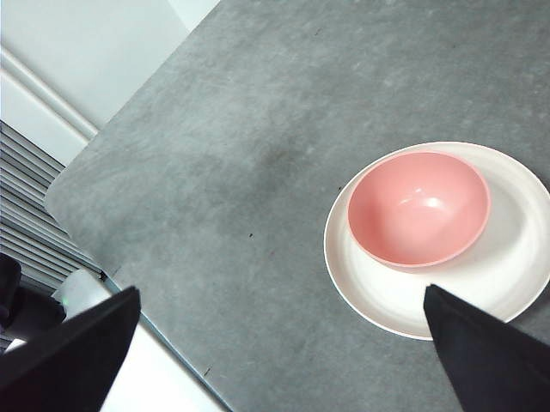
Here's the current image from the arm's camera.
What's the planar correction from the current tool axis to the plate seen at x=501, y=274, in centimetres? right by 18 cm, down by 10 cm
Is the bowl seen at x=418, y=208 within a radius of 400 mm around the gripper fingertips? yes
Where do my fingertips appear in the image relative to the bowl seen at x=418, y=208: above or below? below
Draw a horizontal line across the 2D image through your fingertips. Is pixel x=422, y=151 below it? no
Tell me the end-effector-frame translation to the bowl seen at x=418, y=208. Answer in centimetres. right by 14 cm, down by 7 cm, forward by 26 cm
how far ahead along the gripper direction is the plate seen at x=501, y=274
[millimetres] approx. 181 mm
